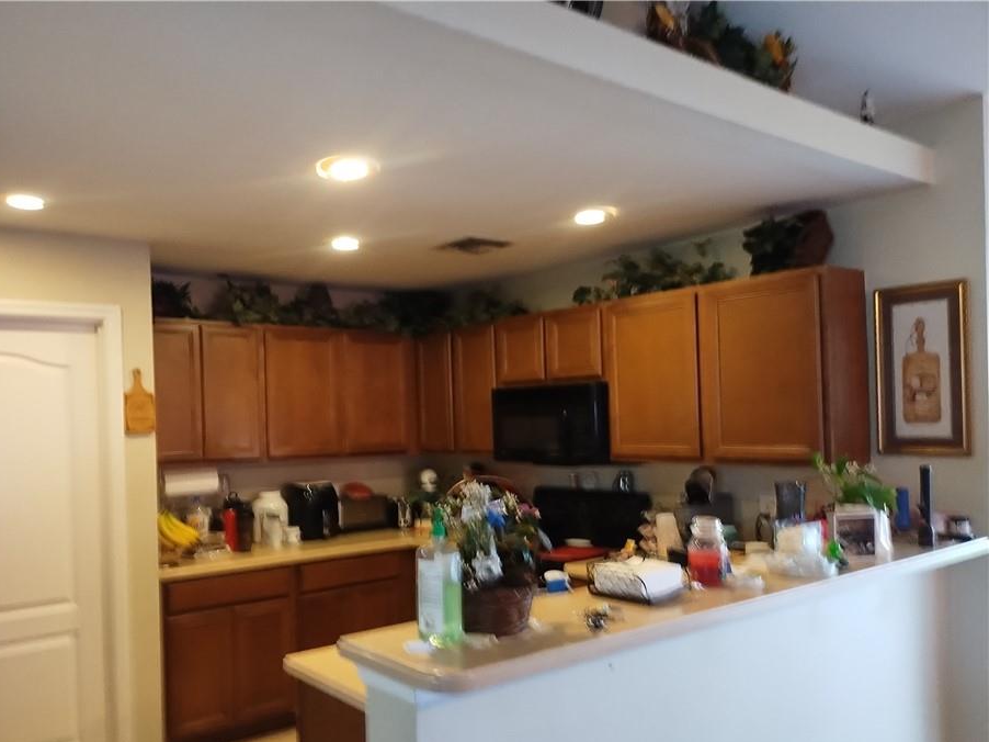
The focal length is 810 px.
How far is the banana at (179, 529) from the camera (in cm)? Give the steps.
Endpoints: (158, 533), (199, 533)
Real size ≈ 21.2 cm
Size in pixels = 199 - 158 = 41 px
Depth = focal length · real size / size in pixels = 810 · 21.2 / 41 = 418.8 cm
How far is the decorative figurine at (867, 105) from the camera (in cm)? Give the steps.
Endpoints: (867, 90), (867, 124)
Real size ≈ 11.3 cm
Size in pixels = 124 - 90 = 34 px
Depth = focal length · real size / size in pixels = 810 · 11.3 / 34 = 269.2 cm
